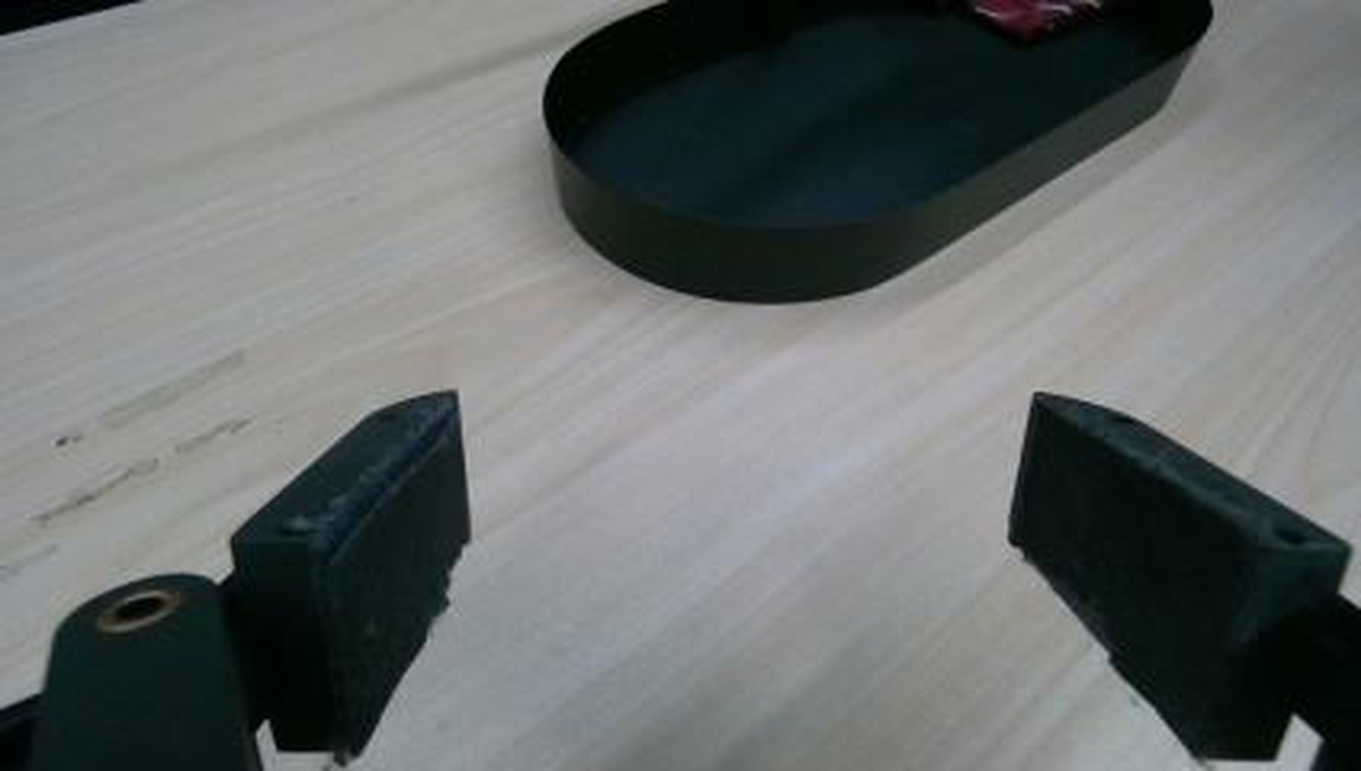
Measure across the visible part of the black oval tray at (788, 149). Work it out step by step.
Physical size ≈ 20.4 cm
Edge pixels: (556, 150), (1096, 150)
Apparent size = 1096 − 556 = 540 px
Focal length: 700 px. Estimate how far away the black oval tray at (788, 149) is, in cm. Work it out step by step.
Depth = focal length × physical size ÷ apparent size = 700 × 20.4 ÷ 540 = 26.4 cm
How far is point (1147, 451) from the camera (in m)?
0.077
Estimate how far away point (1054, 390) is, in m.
0.197
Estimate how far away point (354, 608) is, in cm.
6.8
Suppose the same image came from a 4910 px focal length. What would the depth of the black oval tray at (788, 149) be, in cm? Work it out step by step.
Depth = focal length × physical size ÷ apparent size = 4910 × 20.4 ÷ 540 = 185.5 cm
